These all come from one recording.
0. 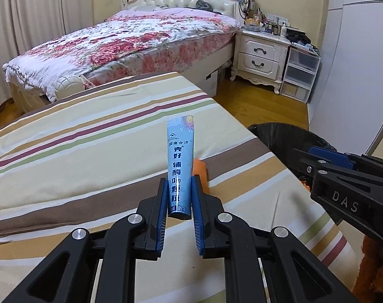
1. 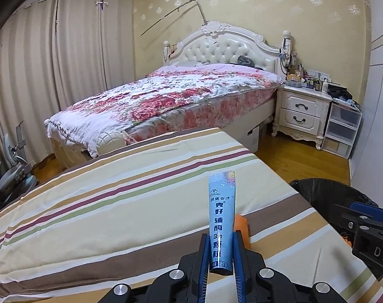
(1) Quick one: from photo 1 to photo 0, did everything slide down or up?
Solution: up
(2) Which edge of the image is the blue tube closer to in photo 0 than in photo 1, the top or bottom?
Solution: top
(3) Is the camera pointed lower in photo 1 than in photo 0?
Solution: no
